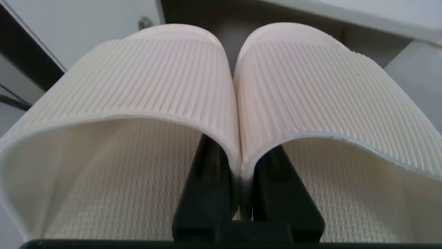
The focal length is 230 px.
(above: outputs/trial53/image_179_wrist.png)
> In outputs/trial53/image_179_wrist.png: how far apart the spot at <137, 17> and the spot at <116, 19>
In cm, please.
4.2 cm
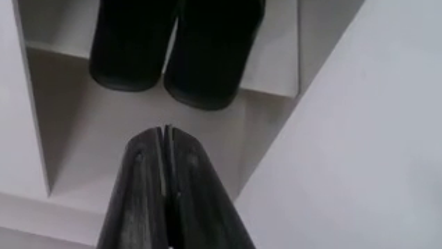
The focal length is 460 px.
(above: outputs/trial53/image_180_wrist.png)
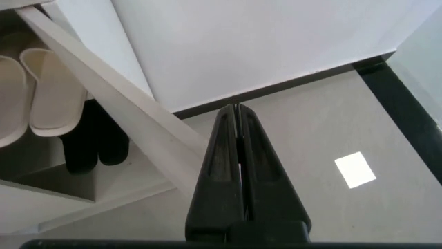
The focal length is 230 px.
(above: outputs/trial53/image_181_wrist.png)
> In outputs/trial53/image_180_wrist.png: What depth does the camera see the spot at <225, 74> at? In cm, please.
51.9 cm
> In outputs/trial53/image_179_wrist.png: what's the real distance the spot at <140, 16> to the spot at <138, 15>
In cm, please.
0.3 cm
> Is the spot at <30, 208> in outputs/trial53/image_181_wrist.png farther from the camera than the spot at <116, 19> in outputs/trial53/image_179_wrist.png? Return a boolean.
true
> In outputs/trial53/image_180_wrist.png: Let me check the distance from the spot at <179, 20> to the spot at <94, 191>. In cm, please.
29.7 cm
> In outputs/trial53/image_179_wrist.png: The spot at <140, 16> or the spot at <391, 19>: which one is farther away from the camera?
the spot at <140, 16>
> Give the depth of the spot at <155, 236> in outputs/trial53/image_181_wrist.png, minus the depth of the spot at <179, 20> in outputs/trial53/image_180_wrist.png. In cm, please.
33.7 cm
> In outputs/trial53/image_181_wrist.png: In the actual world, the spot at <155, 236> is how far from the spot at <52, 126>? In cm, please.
68.4 cm
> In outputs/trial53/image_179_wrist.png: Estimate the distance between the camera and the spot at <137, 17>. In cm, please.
32.0 cm
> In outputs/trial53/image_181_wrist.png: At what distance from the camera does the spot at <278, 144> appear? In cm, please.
104.8 cm
